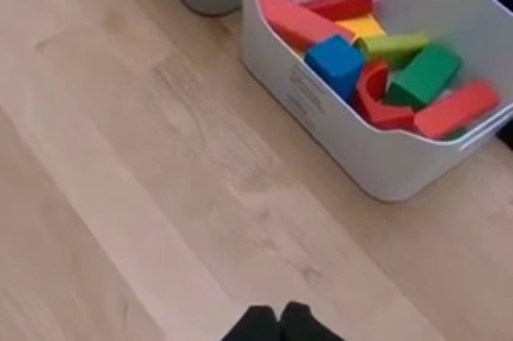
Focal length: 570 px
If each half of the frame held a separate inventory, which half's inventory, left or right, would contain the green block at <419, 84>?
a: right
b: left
a
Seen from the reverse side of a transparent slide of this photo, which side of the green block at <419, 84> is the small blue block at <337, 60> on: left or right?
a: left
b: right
b
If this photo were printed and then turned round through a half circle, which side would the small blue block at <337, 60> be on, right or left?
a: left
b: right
a
